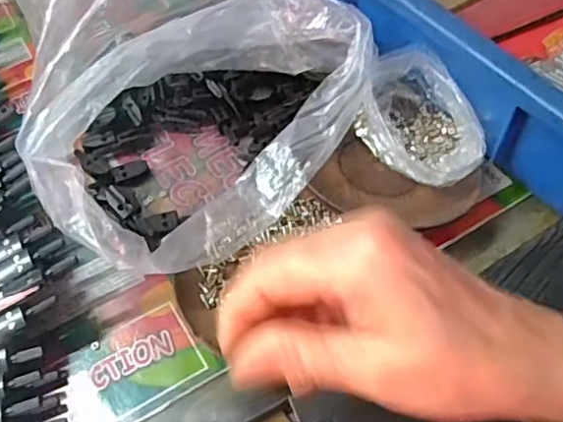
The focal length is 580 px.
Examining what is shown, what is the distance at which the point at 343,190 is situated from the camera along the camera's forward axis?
34.9 cm

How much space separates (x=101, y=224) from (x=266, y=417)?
0.129m

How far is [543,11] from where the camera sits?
0.457 meters

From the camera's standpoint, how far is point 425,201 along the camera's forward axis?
0.350 m

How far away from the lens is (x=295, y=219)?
34.8cm

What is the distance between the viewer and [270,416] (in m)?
0.292

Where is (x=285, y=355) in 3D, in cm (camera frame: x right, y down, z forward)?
(0.0, 5.4, 21.6)

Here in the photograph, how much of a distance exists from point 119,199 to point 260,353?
0.169 metres

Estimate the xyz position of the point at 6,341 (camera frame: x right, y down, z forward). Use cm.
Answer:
(-14.4, 6.9, 29.0)

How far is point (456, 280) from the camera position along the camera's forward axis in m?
0.205

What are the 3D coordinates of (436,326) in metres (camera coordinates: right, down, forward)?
(0.050, 0.039, 0.199)

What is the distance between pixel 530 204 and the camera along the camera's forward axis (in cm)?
37.1

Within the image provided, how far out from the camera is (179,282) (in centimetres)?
31.9

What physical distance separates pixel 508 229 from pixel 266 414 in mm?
181

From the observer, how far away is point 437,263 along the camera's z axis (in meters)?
0.207

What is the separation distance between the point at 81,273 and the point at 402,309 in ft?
0.712
